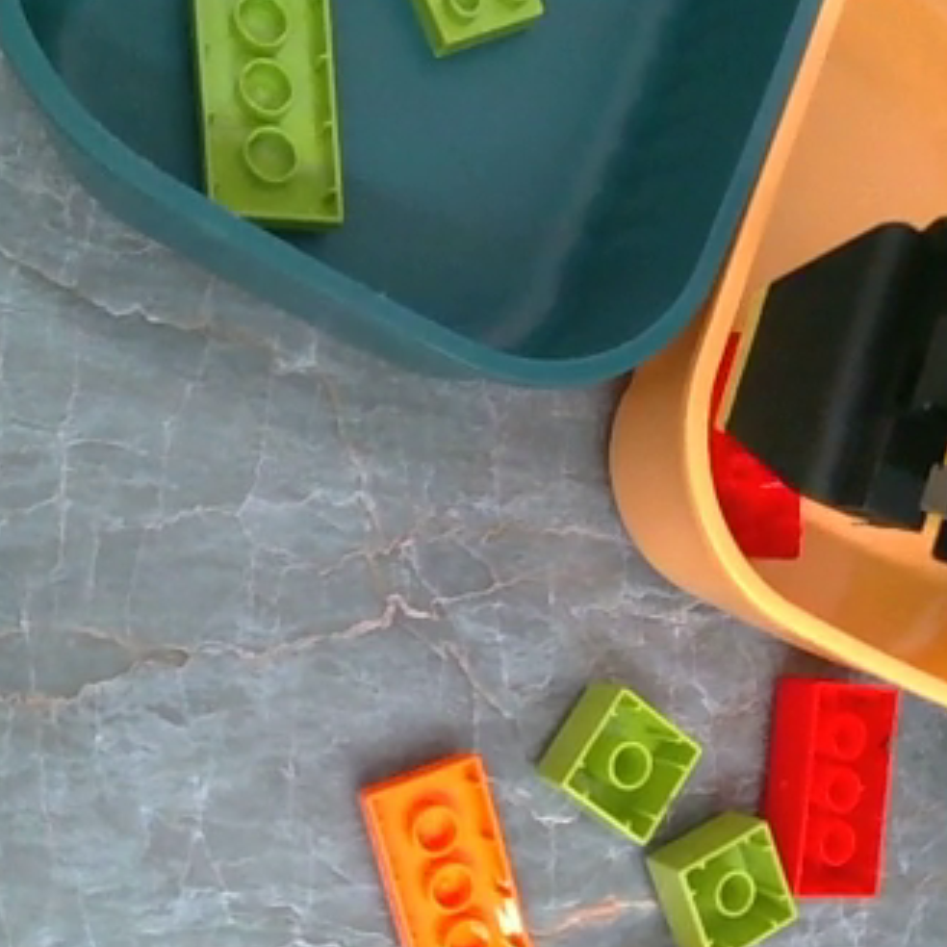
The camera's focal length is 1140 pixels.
> In photo terms, if a rope tied to the small green brick at [720, 879] is pulled leftwards, does the small green brick at [720, 879] move toward the centre or away from the centre?
(1) away from the centre (2) toward the centre
2
> If this image were split down the middle into two tiles, which tile would lack the small green brick at [720, 879], right or left?
(1) right (2) left
2
